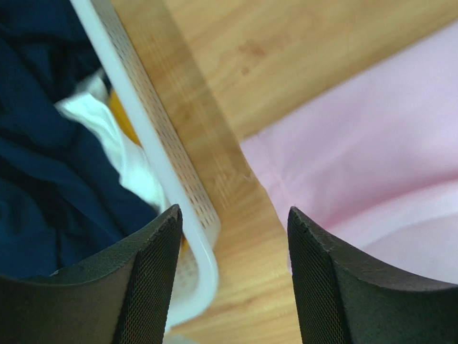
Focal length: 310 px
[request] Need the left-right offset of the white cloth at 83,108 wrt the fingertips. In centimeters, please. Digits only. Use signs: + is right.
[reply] -12.1
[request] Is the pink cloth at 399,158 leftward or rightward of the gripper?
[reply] right
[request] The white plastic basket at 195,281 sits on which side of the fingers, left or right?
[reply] left
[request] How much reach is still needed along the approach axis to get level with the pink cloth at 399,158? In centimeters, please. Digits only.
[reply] 8.9
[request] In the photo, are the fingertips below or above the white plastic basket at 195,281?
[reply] above
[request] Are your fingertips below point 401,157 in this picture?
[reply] yes
